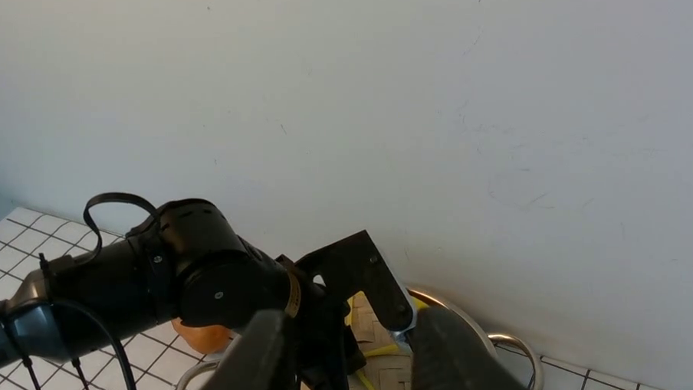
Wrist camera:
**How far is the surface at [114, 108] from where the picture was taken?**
82.1 cm

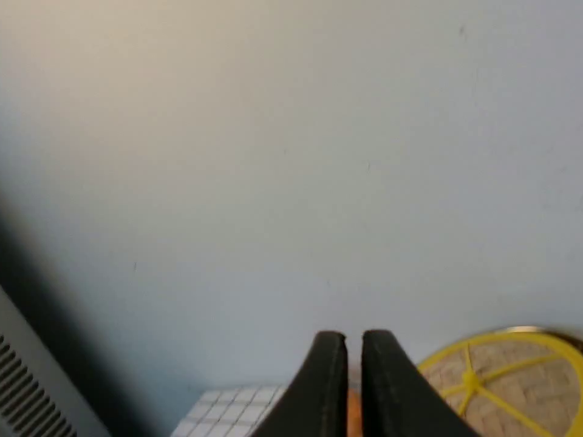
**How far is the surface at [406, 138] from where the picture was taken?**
62.3 cm

